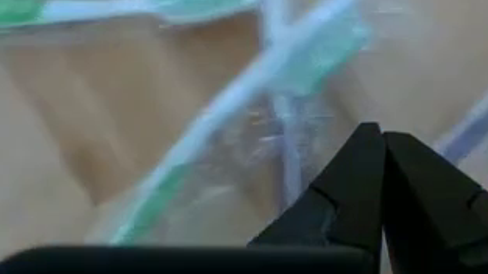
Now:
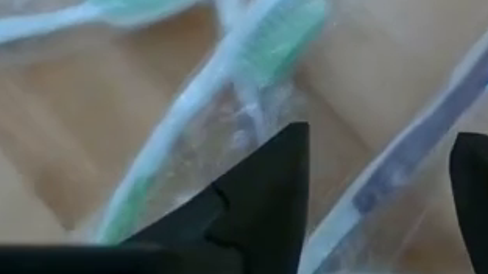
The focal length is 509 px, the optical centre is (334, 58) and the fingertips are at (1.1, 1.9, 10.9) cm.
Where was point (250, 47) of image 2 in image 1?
[293, 60]
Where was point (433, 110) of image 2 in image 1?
[454, 138]
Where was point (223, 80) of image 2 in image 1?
[262, 86]
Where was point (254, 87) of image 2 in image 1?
[290, 97]
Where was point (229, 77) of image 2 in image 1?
[268, 84]
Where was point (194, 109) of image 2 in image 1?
[232, 109]
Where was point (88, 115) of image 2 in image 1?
[128, 101]
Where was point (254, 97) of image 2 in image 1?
[289, 106]
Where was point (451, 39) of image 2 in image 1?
[474, 74]
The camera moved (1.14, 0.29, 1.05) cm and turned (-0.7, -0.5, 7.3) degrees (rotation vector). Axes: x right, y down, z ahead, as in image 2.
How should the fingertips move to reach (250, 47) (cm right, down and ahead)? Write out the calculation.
Same point in image 1: (293, 60)
Lens distortion: small
Without the rotation = (293, 60) rotated by (0.7, 0.5, -7.3) degrees = (298, 59)
Shift in x = 298 - 250 = 48 px
Pixels from centre = 298 - 334 = -36 px
Depth = (focal length * move right - pixels from centre * move ahead) / shift = (509 * 1.14 - (-36) * 1.05) / 48 = (580.26 - (-37.8)) / 48 = 618.06 / 48 = 12.9 cm
Right of the camera = (x - centre x) * depth / focal length = (250 - 334) * 12.9 / 509 = -2.1 cm
Down from the camera = (y - centre y) * depth / focal length = (47 - 58) * 12.9 / 509 = -0.3 cm
Offset = (right, down, depth) - fingertips = (-2.1, -0.3, 12.9) - (1.1, 1.9, 10.9) = (-3.2, -2.2, 2.0) cm
Is that point where the fingertips would close? no
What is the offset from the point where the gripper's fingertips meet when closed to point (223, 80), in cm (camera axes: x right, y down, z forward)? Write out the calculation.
Same point in image 1: (262, 86)
Lens distortion: small
Without the rotation = (262, 86) rotated by (0.7, 0.5, -7.3) degrees = (270, 88)
Shift in x = 270 - 223 = 47 px
Pixels from centre = 270 - 334 = -64 px
Depth = (focal length * move right - pixels from centre * move ahead) / shift = (509 * 1.14 - (-64) * 1.05) / 47 = (580.26 - (-67.2)) / 47 = 647.46 / 47 = 13.8 cm
Right of the camera = (x - centre x) * depth / focal length = (223 - 334) * 13.8 / 509 = -3.0 cm
Down from the camera = (y - centre y) * depth / focal length = (80 - 58) * 13.8 / 509 = 0.6 cm
Offset = (right, down, depth) - fingertips = (-3.0, 0.6, 13.8) - (1.1, 1.9, 10.9) = (-4.1, -1.3, 2.9) cm
Is that point where the fingertips would close? no
